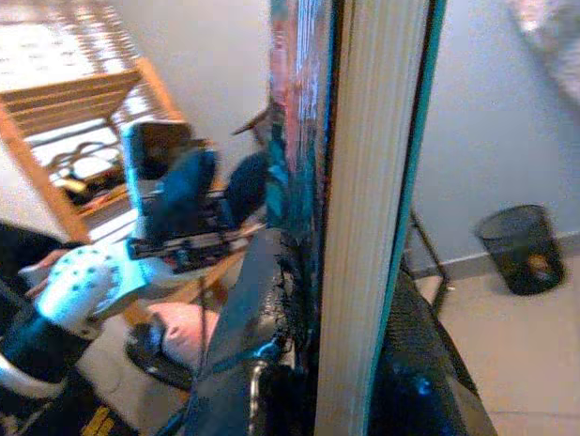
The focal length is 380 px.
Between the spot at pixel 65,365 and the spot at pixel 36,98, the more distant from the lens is the spot at pixel 36,98.
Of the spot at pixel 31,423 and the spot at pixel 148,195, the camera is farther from the spot at pixel 31,423.
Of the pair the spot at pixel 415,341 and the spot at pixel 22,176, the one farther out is the spot at pixel 22,176.
